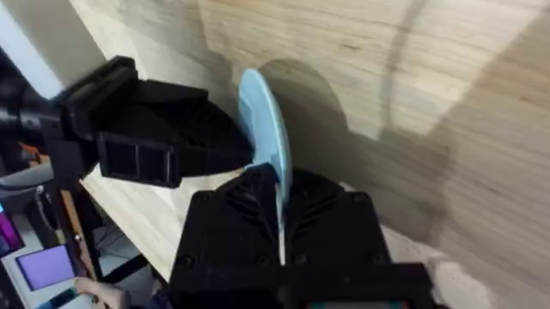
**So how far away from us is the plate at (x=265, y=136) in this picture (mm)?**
Around 205 mm.

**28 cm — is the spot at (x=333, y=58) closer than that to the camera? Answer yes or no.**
yes

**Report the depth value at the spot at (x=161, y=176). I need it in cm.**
21.0 cm from the camera.

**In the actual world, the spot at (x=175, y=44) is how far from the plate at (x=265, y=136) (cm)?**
Approximately 15.3 cm.

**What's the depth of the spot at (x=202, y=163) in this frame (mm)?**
Close to 221 mm.

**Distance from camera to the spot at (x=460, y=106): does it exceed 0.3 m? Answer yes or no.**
no

